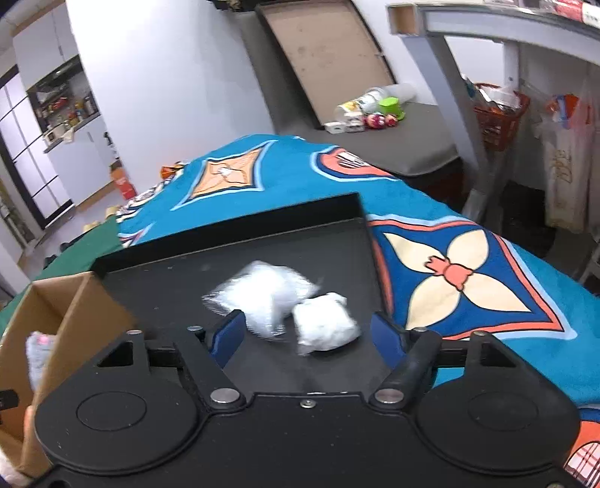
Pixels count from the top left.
Which is nearer to us in this shot, the blue patterned blanket at pixel (469,263) or the black tray at pixel (233,240)? the blue patterned blanket
Please report the distance between the lens and the box at pixel (86,312). 0.17 meters
Figure out whether point (286,437) or point (544,218) is nearer the camera. point (286,437)
